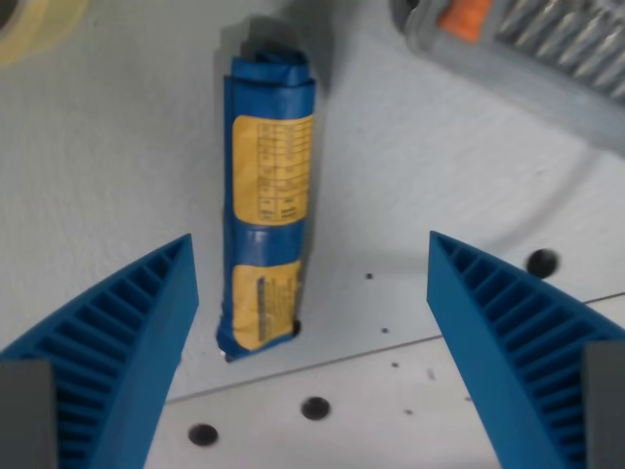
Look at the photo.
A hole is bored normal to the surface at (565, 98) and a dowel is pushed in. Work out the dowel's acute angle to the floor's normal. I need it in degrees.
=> 3 degrees
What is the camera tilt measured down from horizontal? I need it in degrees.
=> 63 degrees
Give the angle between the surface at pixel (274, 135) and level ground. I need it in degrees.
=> 4 degrees
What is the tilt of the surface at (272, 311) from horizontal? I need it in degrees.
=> 20 degrees
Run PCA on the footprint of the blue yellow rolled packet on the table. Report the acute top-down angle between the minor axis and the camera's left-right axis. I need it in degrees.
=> 8 degrees
